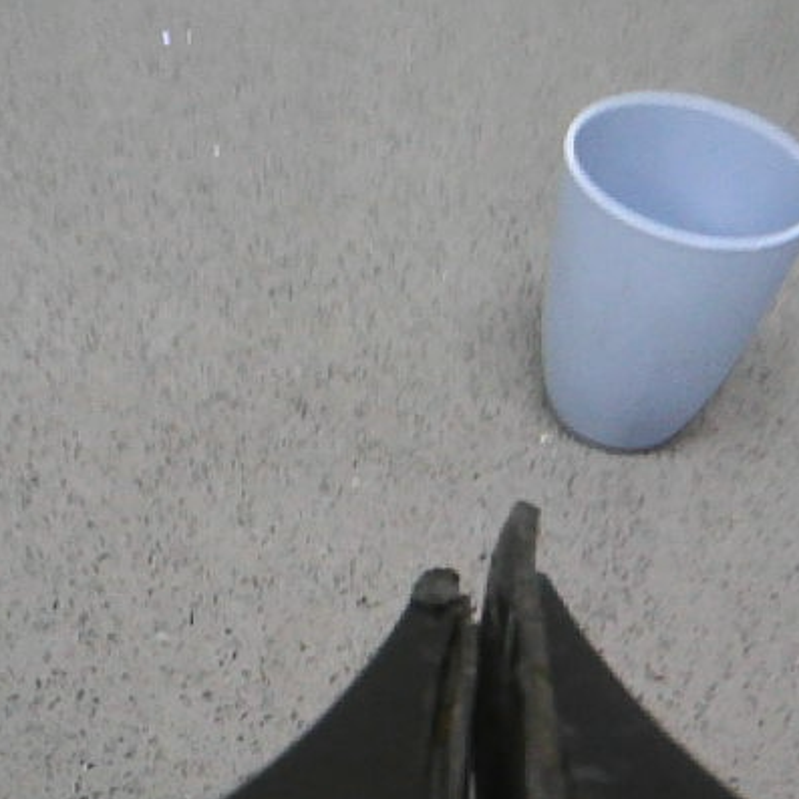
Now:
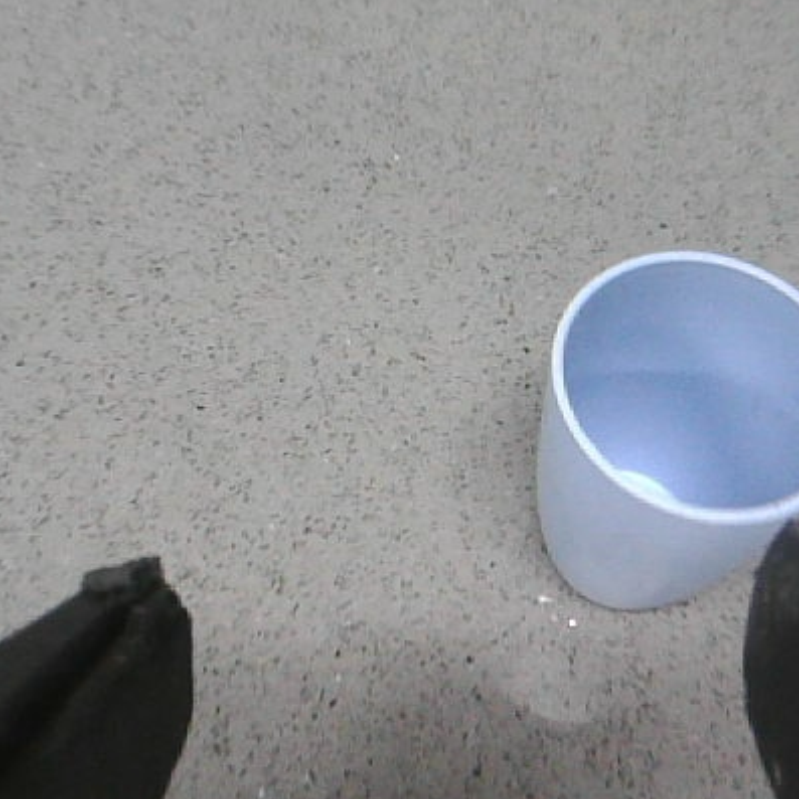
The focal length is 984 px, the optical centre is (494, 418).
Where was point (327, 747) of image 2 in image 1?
[343, 528]
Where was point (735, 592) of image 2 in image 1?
[717, 444]
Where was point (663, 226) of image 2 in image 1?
hidden
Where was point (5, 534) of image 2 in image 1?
[55, 353]
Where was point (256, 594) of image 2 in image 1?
[282, 414]
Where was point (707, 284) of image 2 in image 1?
[693, 124]
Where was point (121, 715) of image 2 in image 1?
on the gripper
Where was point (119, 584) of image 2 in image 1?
on the gripper
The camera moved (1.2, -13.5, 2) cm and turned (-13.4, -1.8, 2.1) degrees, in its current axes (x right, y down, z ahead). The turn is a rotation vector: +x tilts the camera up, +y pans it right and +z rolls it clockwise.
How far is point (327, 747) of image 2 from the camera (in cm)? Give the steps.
Same point in image 1: (343, 528)
Lens distortion: small
Without the rotation = (343, 528) rotated by (13.4, 1.8, -2.1) degrees = (374, 302)
Shift in y = 302 - 747 = -445 px
Pixels from centre = 302 - 418 = -116 px
Depth = (focal length * move down - pixels from centre * move ahead) / shift = (984 * (-13.5) - (-116) * 2) / (-445) = (-13284 - (-232)) / (-445) = -13052 / (-445) = 29.3 cm
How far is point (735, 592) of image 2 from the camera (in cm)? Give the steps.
Same point in image 1: (717, 444)
Lens distortion: small
Without the rotation = (717, 444) rotated by (13.4, 1.8, -2.1) degrees = (752, 201)
Shift in y = 201 - 592 = -391 px
Pixels from centre = 201 - 418 = -217 px
Depth = (focal length * move down - pixels from centre * move ahead) / shift = (984 * (-13.5) - (-217) * 2) / (-391) = (-13284 - (-434)) / (-391) = -12850 / (-391) = 32.9 cm
